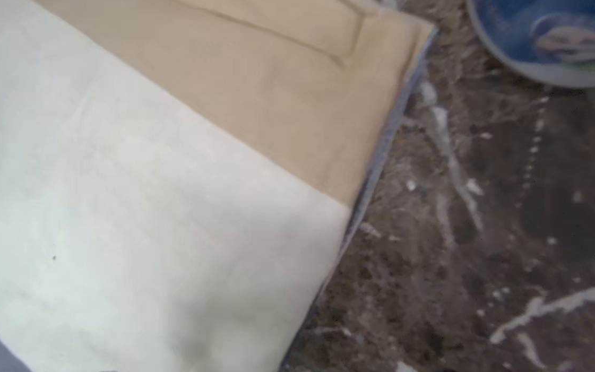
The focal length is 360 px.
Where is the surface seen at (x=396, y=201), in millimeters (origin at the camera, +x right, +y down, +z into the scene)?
(35, 5, 131)

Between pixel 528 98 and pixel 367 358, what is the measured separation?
0.101 metres

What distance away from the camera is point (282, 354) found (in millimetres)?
129

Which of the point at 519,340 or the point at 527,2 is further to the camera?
the point at 519,340

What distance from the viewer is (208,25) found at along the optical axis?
13.0 cm

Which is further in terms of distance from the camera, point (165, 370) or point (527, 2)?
point (165, 370)

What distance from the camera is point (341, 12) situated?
13.6 centimetres

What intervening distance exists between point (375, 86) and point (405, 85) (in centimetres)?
1.1

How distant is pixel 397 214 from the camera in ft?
0.430

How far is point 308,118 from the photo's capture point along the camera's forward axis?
130mm

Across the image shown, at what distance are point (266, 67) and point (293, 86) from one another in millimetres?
12

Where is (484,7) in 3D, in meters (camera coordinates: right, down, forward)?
(0.059, -0.053, 0.120)

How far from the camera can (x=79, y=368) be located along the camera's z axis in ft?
0.390

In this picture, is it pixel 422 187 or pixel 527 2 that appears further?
pixel 422 187

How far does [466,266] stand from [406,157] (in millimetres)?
41

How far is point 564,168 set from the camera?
127 millimetres

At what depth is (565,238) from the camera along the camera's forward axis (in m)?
0.126

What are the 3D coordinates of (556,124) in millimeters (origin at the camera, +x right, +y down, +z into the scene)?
(87, -19, 128)

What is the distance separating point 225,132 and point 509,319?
113mm

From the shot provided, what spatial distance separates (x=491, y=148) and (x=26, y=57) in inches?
6.72

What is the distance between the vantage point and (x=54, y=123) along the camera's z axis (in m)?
0.122
